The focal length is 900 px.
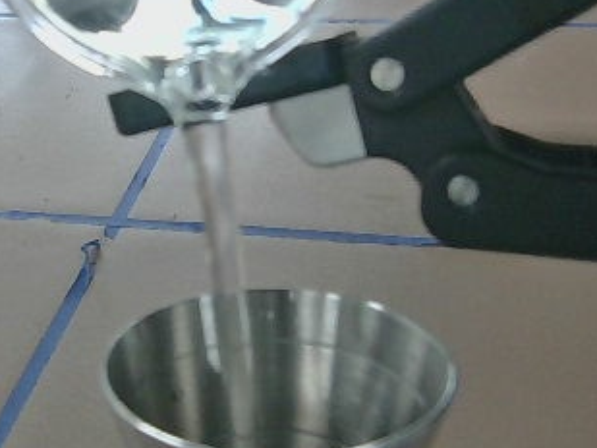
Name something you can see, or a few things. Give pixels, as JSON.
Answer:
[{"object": "thin stream", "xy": [215, 209]}, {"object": "steel jigger", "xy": [277, 441]}]

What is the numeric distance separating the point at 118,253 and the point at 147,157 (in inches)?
5.06

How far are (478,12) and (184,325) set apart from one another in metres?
0.105

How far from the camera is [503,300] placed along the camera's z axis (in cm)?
51.5

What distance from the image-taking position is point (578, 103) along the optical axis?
736mm

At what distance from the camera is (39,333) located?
0.488m

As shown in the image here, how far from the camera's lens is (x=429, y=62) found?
0.166 metres

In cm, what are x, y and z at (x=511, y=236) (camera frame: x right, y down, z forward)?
(4.0, 0.2, 17.4)

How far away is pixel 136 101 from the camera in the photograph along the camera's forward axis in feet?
0.646

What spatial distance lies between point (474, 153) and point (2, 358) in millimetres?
363

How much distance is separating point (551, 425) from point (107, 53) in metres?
0.333

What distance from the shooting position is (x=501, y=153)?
0.554 feet

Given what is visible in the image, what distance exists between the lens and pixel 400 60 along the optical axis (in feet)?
0.551

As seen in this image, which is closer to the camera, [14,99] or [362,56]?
[362,56]

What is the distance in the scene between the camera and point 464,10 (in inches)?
6.33

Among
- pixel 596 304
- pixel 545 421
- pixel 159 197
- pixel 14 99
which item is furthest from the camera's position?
pixel 14 99

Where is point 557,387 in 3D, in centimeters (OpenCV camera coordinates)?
(12.5, 7.9, 45.5)

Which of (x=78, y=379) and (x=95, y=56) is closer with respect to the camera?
(x=95, y=56)
